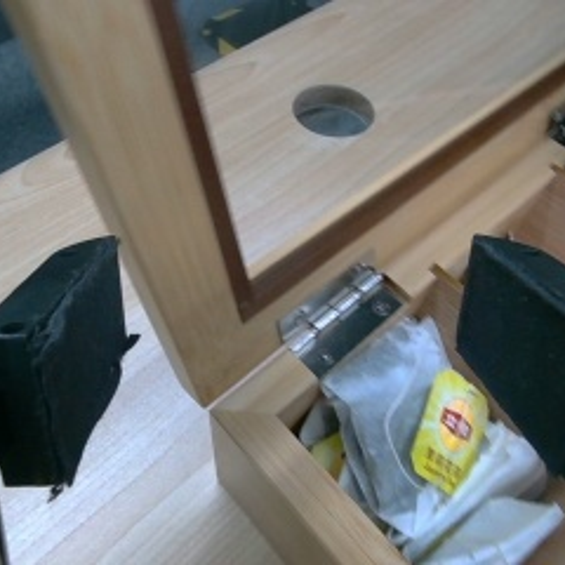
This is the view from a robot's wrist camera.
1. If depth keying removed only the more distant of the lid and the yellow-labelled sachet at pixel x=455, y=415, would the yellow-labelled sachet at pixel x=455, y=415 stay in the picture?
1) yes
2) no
1
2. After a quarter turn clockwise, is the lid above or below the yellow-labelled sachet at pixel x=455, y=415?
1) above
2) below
1
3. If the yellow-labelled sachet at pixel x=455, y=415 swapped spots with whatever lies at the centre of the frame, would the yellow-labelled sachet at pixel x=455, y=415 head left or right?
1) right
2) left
2
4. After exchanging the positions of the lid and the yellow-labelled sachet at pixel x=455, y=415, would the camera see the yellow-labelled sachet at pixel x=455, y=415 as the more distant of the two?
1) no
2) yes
2
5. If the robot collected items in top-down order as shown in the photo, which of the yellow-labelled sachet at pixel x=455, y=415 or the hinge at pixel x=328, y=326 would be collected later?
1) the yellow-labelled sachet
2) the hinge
1
